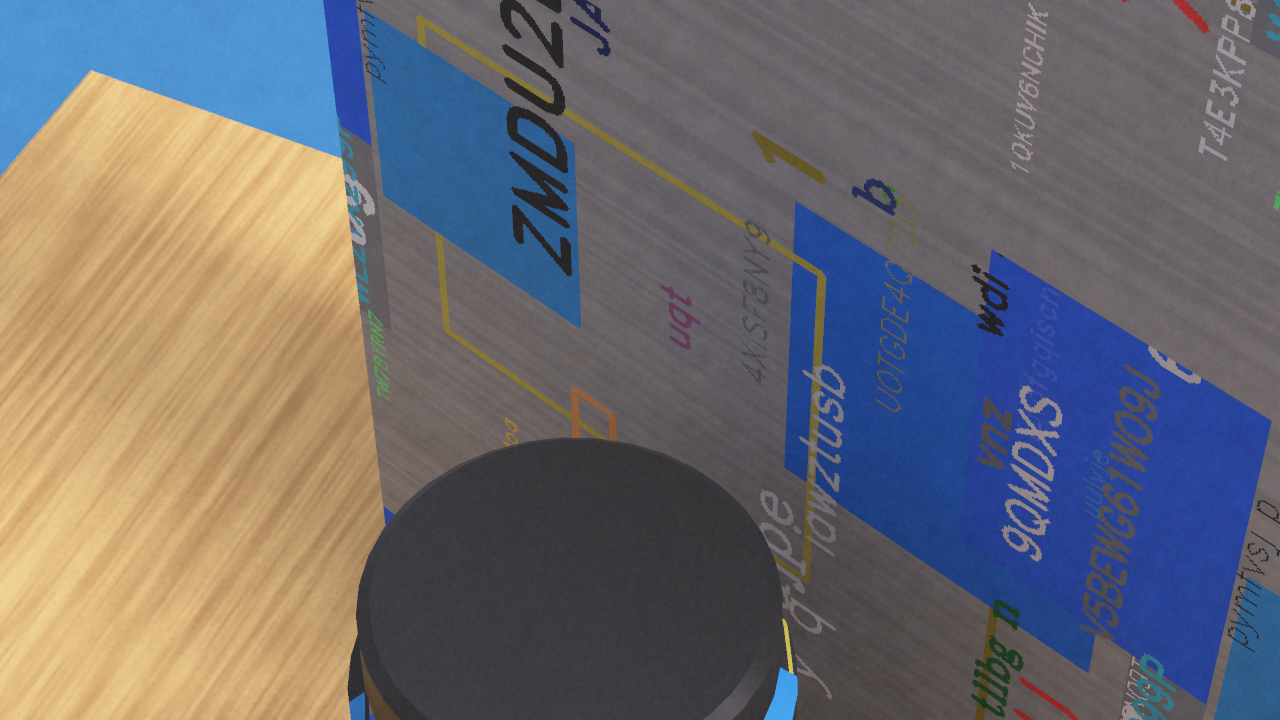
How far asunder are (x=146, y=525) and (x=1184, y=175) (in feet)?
1.017

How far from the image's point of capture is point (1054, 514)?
0.440m

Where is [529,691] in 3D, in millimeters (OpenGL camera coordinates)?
(-15, -46, -427)

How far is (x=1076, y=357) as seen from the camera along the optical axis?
1.357 feet

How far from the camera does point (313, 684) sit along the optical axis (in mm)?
605

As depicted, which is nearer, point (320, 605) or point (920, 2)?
point (920, 2)

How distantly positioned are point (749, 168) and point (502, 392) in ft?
0.354

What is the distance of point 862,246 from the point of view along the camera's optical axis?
433 mm

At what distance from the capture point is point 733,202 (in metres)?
0.450

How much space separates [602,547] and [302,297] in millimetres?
242

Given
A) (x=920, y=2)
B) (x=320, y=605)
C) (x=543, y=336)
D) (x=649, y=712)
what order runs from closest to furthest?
(x=920, y=2), (x=649, y=712), (x=543, y=336), (x=320, y=605)

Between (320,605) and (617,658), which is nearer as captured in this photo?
(617,658)

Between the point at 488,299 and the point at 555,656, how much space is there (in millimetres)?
104

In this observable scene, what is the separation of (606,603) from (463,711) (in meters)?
0.027

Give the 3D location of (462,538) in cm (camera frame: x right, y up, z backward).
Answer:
(-2.6, -2.6, -44.4)

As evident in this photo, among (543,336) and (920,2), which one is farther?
(543,336)

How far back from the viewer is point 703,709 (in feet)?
1.392

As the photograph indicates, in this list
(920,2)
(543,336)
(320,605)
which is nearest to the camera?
(920,2)

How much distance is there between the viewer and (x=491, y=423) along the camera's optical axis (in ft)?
1.791

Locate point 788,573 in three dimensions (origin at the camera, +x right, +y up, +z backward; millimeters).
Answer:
(24, -35, -504)

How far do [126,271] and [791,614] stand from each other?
224 millimetres

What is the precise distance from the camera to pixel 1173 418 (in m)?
0.407

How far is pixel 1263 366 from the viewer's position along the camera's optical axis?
0.388m
